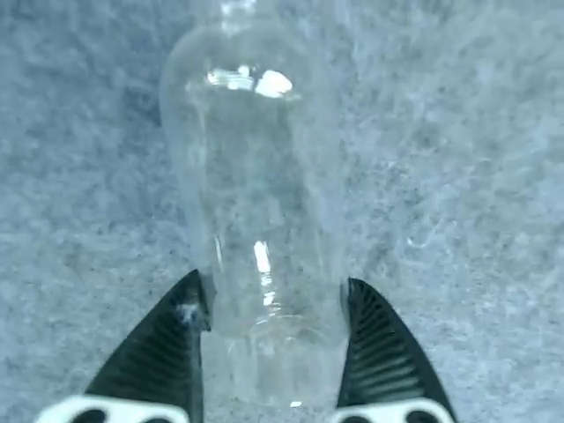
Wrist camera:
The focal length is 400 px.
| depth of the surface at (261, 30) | 0.107 m |
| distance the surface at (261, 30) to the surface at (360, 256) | 0.075 m |
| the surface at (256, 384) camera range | 0.142 m |
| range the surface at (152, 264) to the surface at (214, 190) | 0.035 m |
